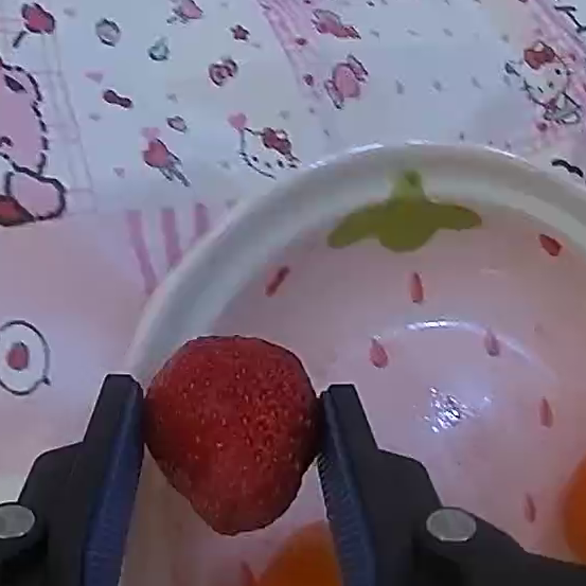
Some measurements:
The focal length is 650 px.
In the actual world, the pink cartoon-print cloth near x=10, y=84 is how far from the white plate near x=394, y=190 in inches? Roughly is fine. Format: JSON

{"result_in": 5}

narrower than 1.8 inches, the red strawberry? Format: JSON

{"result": true}

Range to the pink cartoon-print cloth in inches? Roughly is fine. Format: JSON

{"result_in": 7}

